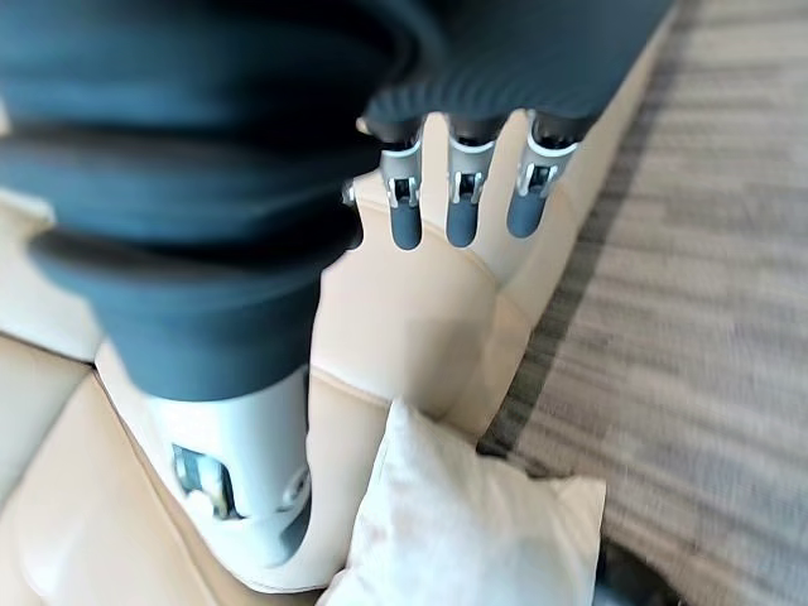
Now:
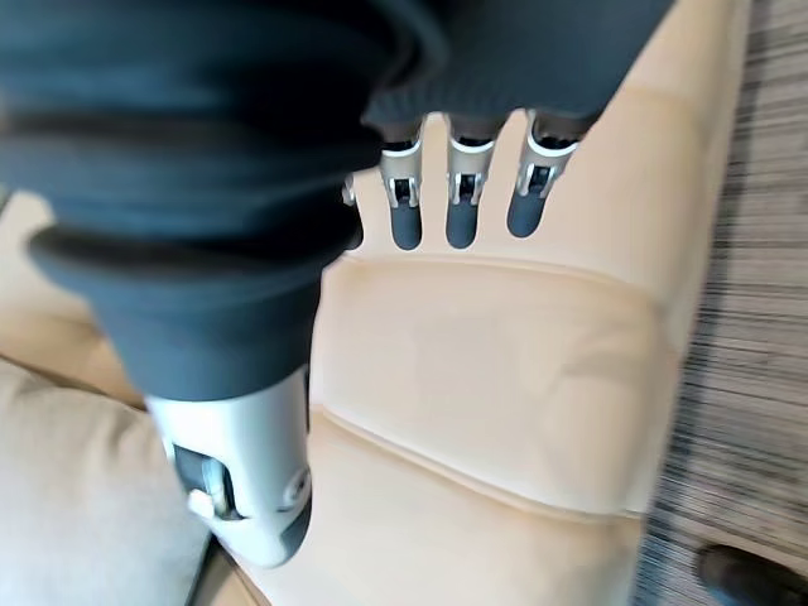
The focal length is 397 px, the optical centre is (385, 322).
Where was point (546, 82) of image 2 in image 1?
on the gripper
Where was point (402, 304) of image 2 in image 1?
hidden
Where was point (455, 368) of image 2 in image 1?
hidden
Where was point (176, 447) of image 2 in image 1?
on the gripper
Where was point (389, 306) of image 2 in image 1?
hidden
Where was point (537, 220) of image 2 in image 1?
on the gripper
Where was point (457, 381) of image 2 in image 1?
hidden
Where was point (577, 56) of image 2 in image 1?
on the gripper
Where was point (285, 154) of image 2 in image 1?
on the gripper
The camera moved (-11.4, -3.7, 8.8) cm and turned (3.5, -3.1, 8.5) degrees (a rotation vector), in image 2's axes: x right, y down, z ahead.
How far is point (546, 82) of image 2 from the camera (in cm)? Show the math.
Match in image 1: it moves with the camera, so can't triangulate
Depth by eye ≈ 7.6 cm
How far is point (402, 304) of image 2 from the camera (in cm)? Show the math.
Match in image 1: hidden, so can't triangulate
Depth by eye ≈ 39.2 cm
